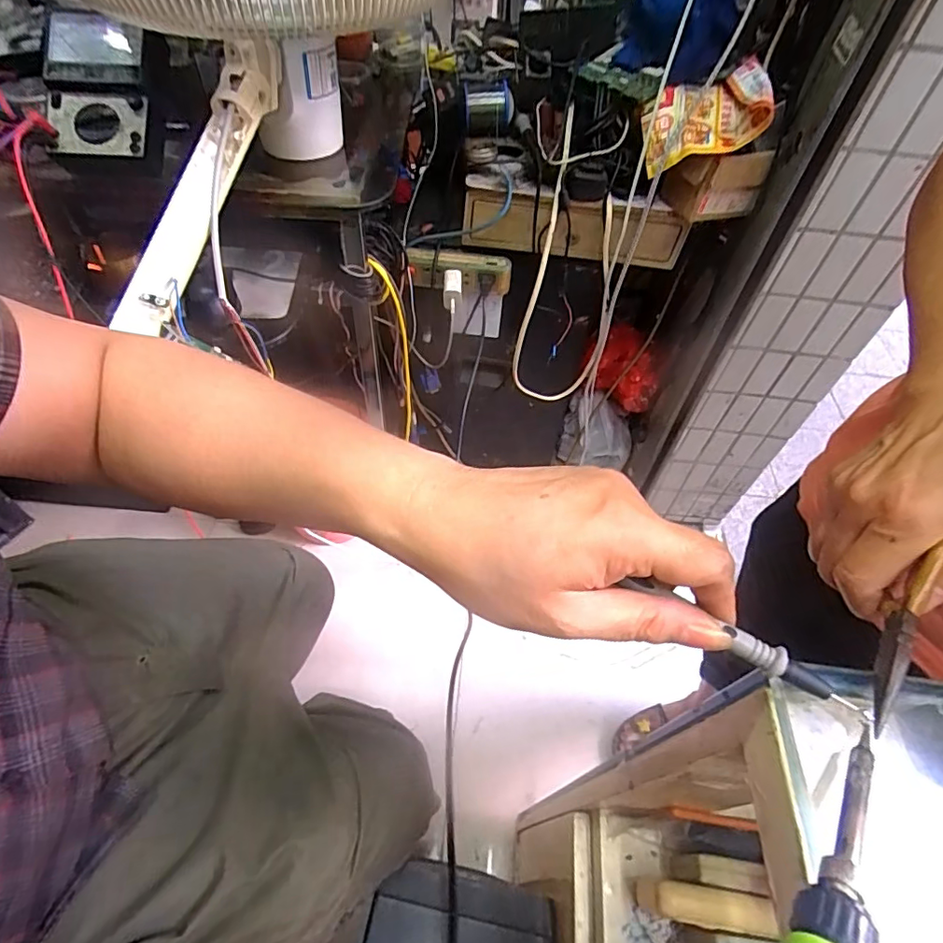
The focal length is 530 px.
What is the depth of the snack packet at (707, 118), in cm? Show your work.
Opposite edges: (642, 138), (773, 92)
Actual size ≈ 18.6 cm
Size in pixels = √((773 - 642)² + (138 - 92)²) = 139 px
Depth = focal length × actual size / size in pixels = 530 × 18.6 / 139 = 70.9 cm
